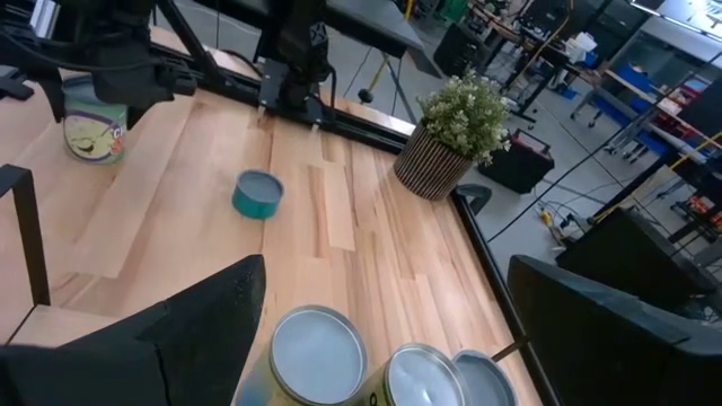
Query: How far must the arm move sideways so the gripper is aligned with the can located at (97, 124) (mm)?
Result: 305 millimetres to the left
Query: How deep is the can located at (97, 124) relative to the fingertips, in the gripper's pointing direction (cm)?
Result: 31.9 centimetres
